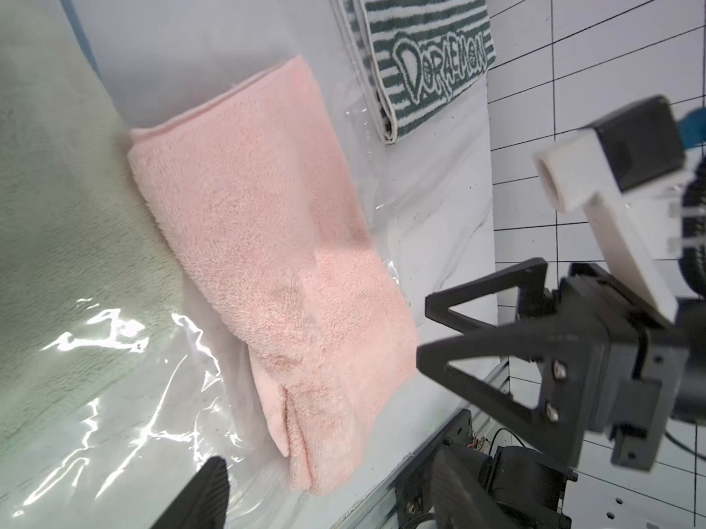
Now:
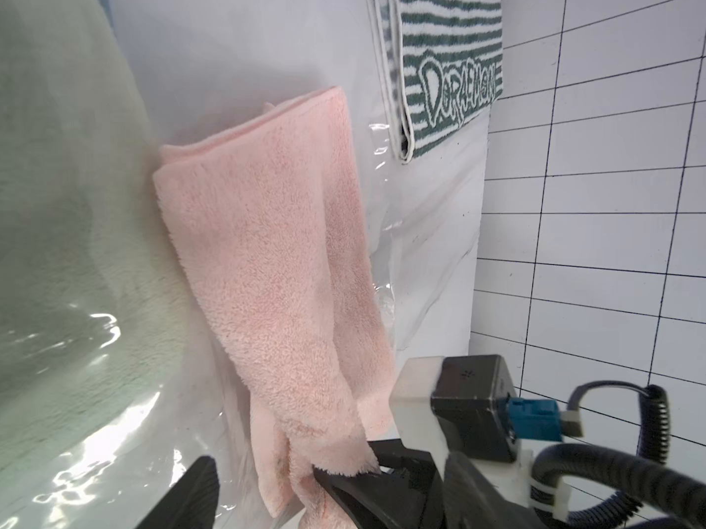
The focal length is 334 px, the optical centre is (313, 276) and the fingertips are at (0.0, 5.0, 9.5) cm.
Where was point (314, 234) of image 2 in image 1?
[285, 196]
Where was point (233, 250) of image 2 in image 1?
[203, 213]
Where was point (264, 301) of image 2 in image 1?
[233, 254]
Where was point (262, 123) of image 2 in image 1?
[223, 100]
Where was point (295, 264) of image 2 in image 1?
[264, 223]
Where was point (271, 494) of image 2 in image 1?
[280, 436]
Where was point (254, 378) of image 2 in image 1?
[234, 321]
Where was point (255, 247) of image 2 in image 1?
[224, 210]
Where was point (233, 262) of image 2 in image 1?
[203, 223]
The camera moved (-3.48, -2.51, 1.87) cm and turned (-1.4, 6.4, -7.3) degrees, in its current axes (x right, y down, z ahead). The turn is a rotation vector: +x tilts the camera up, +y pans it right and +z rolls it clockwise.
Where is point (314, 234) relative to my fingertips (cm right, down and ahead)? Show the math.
In image 1: (285, 196)
Lens distortion: small
Corrected for the turn = (285, 196) rotated by (1.4, -6.4, 7.3) degrees = (258, 181)
Shift in x = 258 - 314 = -56 px
Pixels from centre = 258 - 313 = -55 px
Depth = (focal length * move right - pixels from centre * move ahead) / shift = (334 * (-3.48) - (-55) * 1.87) / (-56) = (-1162.32 - (-102.85)) / (-56) = -1059.47 / (-56) = 18.9 cm
Right of the camera ≈ 0.1 cm
Down from the camera ≈ -2.2 cm
Offset = (right, down, depth) - fingertips = (0.1, -2.2, 18.9) - (0.0, 5.0, 9.5) = (0.1, -7.2, 9.4) cm
Would closing now pinch that exact spot? no
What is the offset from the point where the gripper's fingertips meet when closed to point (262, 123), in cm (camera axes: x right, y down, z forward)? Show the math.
In image 1: (223, 100)
Lens distortion: small
Corrected for the turn = (223, 100) rotated by (1.4, -6.4, 7.3) degrees = (205, 70)
Shift in x = 205 - 262 = -57 px
Pixels from centre = 205 - 313 = -108 px
Depth = (focal length * move right - pixels from centre * move ahead) / shift = (334 * (-3.48) - (-108) * 1.87) / (-57) = (-1162.32 - (-201.96)) / (-57) = -960.36 / (-57) = 16.8 cm
Right of the camera ≈ -2.5 cm
Down from the camera ≈ -7.2 cm
Offset = (right, down, depth) - fingertips = (-2.5, -7.2, 16.8) - (0.0, 5.0, 9.5) = (-2.5, -12.2, 7.3) cm
Would closing now pinch that exact spot? no
